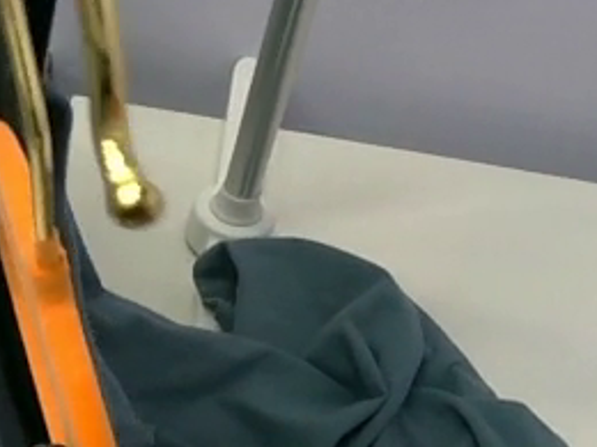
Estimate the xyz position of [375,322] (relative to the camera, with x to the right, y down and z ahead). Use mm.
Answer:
(42, 56, 511)

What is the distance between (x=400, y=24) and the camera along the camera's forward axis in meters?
0.73

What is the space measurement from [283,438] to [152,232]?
0.735ft

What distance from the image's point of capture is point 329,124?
2.602 feet

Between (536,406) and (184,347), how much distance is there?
0.23 metres

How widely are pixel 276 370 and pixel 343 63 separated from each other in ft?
1.14

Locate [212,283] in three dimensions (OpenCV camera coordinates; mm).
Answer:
(-55, 38, 576)

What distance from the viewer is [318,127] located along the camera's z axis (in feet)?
2.61

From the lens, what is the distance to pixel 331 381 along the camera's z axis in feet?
1.57

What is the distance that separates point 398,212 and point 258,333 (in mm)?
215

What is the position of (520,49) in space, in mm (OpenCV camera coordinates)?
(164, -129, 742)

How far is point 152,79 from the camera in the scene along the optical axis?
2.528 feet

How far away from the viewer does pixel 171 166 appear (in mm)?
678

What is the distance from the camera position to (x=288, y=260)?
1.833 ft

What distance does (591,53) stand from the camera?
743mm

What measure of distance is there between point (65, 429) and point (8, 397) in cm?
7.0

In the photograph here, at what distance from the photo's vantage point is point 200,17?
73.4 cm
